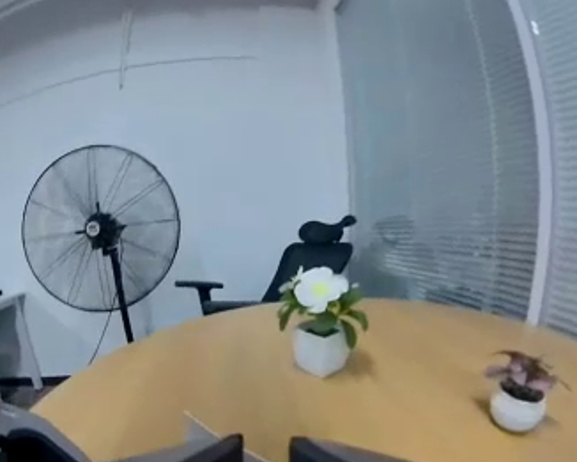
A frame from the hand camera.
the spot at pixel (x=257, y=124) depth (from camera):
5.4 ft
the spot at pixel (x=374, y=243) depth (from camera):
4.4 ft
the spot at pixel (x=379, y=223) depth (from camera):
4.2 ft
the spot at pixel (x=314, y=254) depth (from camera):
4.2 ft
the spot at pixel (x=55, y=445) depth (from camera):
0.4 ft
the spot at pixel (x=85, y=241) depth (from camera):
3.5 ft
